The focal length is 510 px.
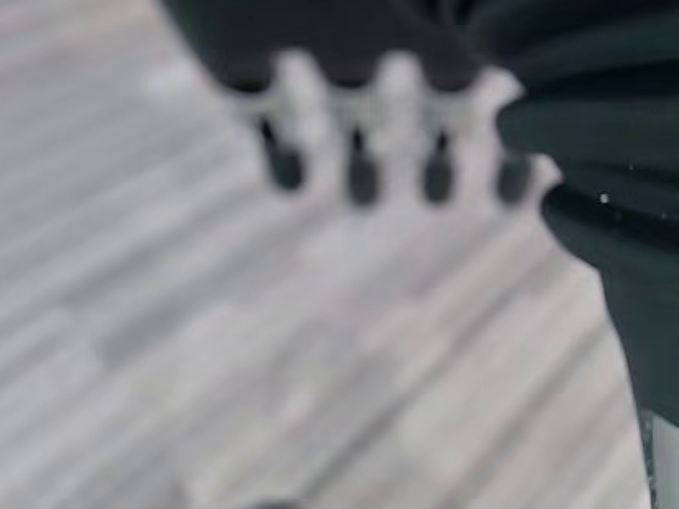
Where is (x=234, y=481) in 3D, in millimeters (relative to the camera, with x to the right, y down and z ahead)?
(-108, 239, 551)

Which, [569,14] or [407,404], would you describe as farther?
[407,404]

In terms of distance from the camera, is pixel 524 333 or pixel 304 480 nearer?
pixel 304 480

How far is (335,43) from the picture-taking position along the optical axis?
10.4 centimetres

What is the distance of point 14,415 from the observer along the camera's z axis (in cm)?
56.8

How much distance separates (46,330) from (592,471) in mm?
648

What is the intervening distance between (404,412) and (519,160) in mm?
473

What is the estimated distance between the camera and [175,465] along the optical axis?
0.56 meters

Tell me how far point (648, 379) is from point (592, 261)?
0.094 ft

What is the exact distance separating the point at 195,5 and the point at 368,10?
0.03 m

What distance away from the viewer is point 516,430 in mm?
599

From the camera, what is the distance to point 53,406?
57.4 centimetres

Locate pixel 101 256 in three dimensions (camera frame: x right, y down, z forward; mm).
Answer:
(-268, 4, 649)

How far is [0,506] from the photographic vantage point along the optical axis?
532 millimetres

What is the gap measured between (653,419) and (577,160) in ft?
0.18

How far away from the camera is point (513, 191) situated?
188 millimetres

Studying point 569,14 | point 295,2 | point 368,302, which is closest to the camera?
point 569,14

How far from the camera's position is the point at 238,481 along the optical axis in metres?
0.55

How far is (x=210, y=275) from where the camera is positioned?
65.1 cm

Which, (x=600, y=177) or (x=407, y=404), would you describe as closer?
(x=600, y=177)

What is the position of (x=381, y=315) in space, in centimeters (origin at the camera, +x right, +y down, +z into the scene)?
(5.4, 7.8, 65.0)

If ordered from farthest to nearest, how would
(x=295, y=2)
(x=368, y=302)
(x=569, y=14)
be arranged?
(x=368, y=302)
(x=295, y=2)
(x=569, y=14)

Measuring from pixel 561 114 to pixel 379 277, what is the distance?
0.61m
